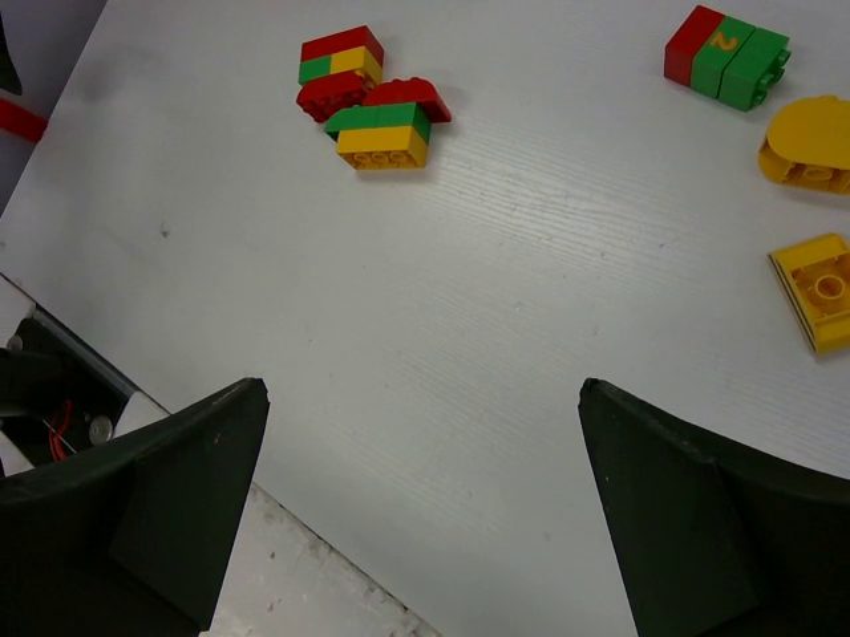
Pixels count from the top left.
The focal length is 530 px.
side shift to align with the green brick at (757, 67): 191 millimeters right
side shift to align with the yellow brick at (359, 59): 51 millimeters left
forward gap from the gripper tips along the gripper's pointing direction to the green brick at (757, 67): 221 millimeters
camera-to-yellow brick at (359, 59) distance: 415 millimeters
